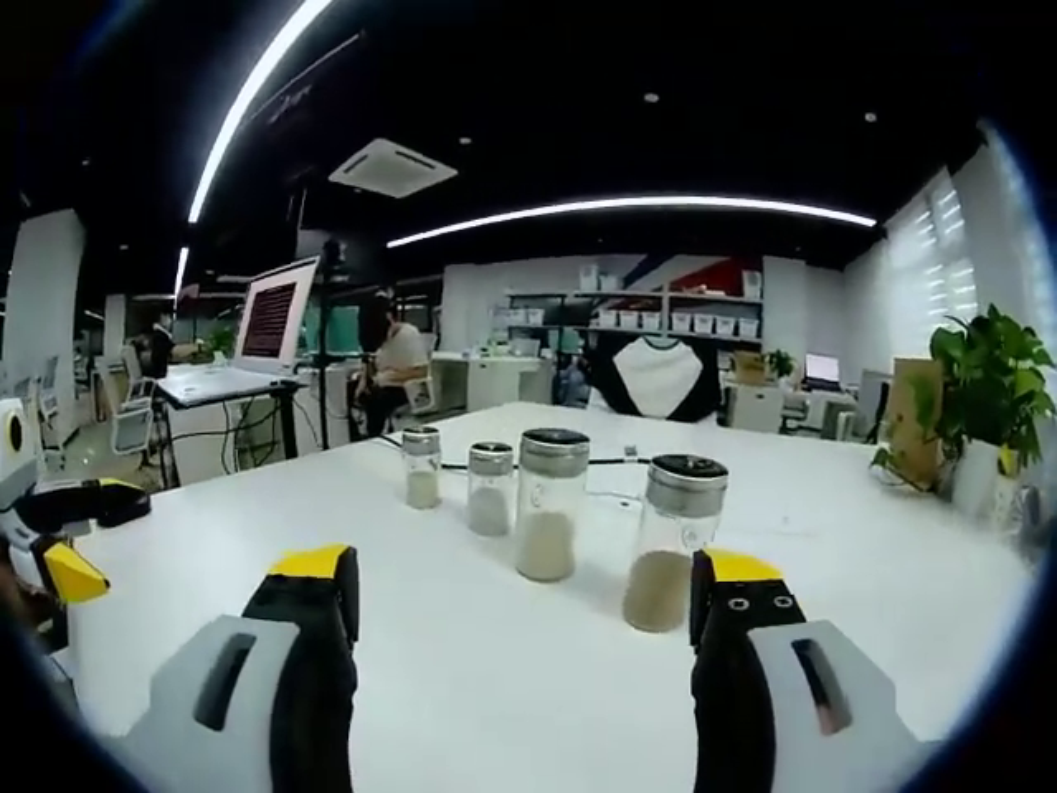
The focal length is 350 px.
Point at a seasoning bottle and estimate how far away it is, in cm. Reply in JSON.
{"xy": [552, 479], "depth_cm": 24.3}
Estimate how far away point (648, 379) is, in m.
1.139
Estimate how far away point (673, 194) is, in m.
2.945
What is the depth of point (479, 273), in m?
5.822
